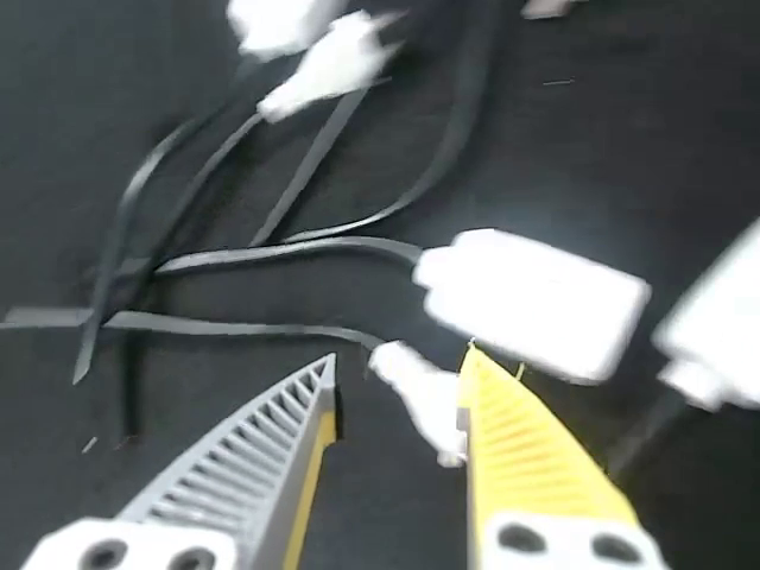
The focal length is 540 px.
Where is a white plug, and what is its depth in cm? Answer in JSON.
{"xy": [344, 62], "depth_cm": 19.0}
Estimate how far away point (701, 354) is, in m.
0.144
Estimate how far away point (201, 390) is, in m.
0.183
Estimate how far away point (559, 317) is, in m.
0.148
